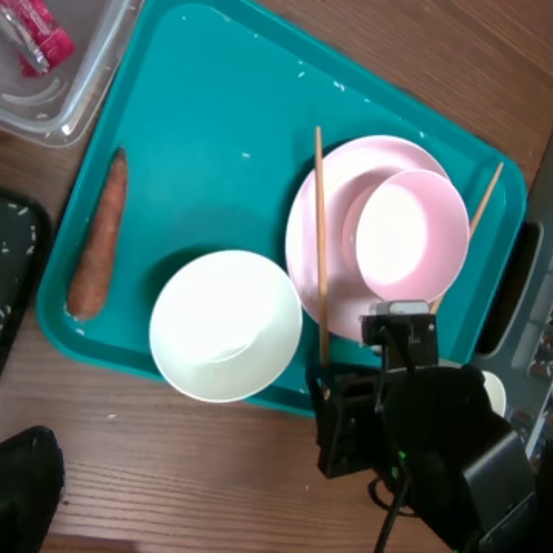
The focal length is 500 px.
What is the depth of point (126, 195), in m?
0.377
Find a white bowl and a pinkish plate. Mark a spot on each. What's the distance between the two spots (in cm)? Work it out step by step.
White bowl: pixel (226, 323), depth ≈ 40.7 cm
Pinkish plate: pixel (372, 158), depth ≈ 44.4 cm
Offset in the image plane ≈ 18.9 cm
Depth offset = 44.4 − 40.7 = 3.7 cm
Straight-line distance = √(offset in the image plane² + depth offset²) = √(18.9² + 3.7²) = 19.3 cm
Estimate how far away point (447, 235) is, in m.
0.466
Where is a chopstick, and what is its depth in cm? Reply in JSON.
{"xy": [489, 192], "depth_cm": 50.7}
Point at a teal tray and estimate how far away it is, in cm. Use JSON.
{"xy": [229, 85], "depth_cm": 39.5}
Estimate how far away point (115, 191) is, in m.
0.359
